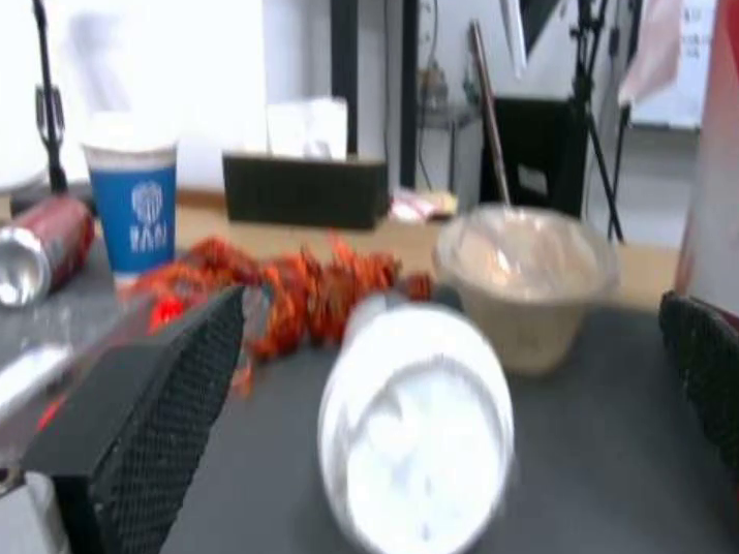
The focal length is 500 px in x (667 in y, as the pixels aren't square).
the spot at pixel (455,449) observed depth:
21 cm.
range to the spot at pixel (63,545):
7 cm.
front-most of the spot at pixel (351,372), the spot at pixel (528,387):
The spot at pixel (351,372).
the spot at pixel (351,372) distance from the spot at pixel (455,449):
5 cm.
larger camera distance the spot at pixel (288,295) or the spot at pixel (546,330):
The spot at pixel (288,295).
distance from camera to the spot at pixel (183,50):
82 cm.
